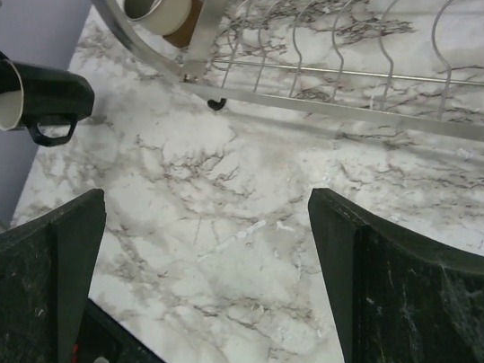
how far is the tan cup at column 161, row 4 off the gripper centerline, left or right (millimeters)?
57 millimetres to the left

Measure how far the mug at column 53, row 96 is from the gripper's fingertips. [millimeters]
359 millimetres

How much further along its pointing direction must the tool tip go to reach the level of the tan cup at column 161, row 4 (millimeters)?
292 millimetres

